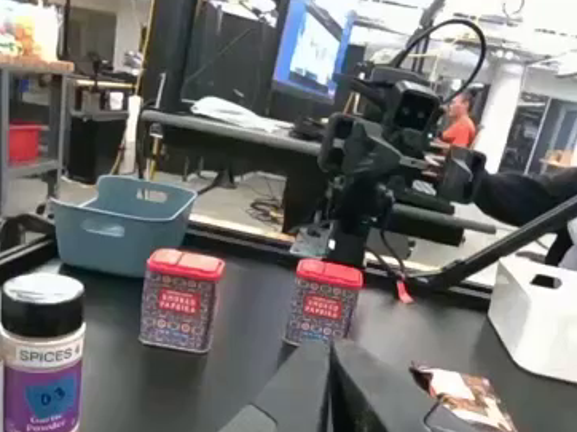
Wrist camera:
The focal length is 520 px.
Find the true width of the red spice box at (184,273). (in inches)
2.5

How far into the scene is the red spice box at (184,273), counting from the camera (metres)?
0.450

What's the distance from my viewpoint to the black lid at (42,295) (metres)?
0.279

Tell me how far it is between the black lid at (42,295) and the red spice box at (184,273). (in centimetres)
17.6

